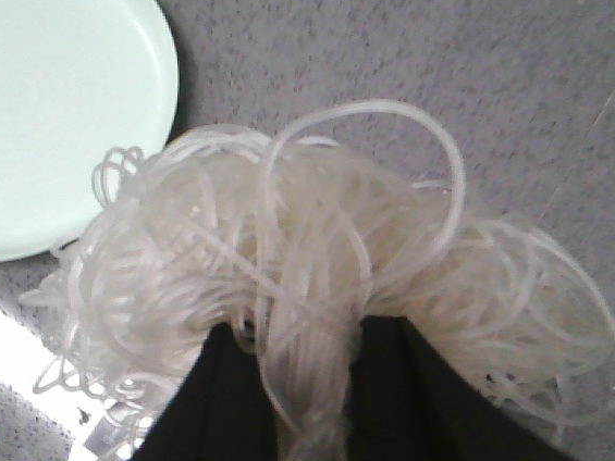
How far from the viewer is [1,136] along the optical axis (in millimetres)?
285

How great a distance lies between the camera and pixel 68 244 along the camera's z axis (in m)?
0.278

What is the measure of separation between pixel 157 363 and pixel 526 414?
0.227 metres

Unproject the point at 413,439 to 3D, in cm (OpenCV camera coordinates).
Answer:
(1.5, 3.0, 7.9)

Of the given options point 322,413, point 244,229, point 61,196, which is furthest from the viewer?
point 61,196

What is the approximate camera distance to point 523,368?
0.140 meters

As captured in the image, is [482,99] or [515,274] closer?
[515,274]

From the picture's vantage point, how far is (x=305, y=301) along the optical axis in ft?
0.343

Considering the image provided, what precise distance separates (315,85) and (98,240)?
213 mm

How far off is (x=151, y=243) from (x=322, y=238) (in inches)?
1.57

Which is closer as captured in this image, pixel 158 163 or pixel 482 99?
pixel 158 163

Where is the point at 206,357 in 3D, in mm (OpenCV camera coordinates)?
(-18, 22, 95)

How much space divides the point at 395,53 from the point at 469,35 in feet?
0.164

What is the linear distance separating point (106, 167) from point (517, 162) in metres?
0.233

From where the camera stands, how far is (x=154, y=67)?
0.299m

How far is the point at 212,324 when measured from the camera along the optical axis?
0.376ft

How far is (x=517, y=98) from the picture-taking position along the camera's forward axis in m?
0.328

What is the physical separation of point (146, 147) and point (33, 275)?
0.287ft

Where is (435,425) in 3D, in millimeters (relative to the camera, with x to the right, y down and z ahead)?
(18, 28, 77)

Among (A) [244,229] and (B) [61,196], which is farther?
(B) [61,196]

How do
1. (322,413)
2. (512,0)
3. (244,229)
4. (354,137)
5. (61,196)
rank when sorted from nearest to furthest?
(322,413) → (244,229) → (61,196) → (354,137) → (512,0)

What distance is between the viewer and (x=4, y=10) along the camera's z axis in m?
0.298

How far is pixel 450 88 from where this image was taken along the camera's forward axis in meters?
0.325
